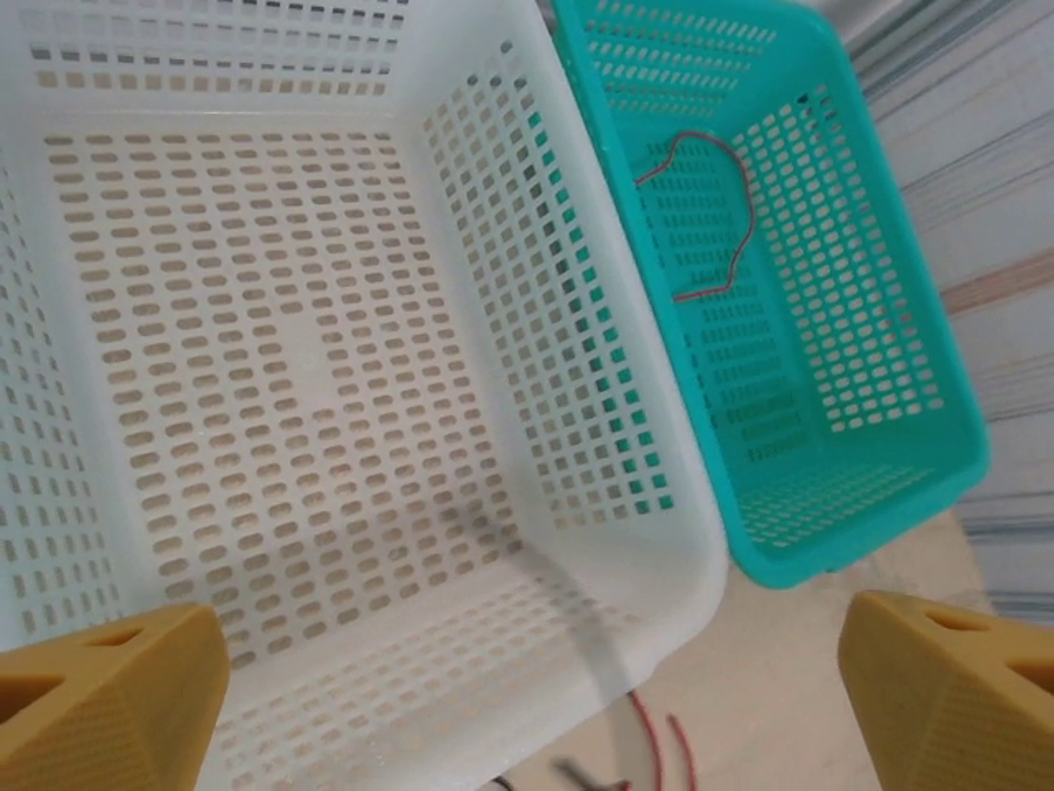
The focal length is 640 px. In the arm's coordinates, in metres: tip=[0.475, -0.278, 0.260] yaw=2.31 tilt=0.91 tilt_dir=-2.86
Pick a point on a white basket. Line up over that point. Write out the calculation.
White basket: pixel (341, 391)
Going straight down, the gripper lands at: (267, 616)
Offset right in the picture ≈ 0.022 m
Offset up in the picture ≈ 0.107 m
Picture right, in the arm's axes = (cos(yaw), sin(yaw)) = (cos(2.31), sin(2.31)) = (-0.674, 0.739)
Picture up, in the arm's axes = (-sin(yaw), cos(yaw)) = (-0.739, -0.674)
Move = offset right × picture right + offset up × picture up = 0.022 × (-0.674, 0.739) + 0.107 × (-0.739, -0.674) = (-0.094, -0.056) m
Goal = tip + move = (0.475, -0.278) + (-0.094, -0.056) = (0.381, -0.334) m
Distance to move = √((-0.094)² + (-0.056)²) = 0.109 m
Lined up already (within 0.02 m)? 0.109 ≥ 0.02, so no
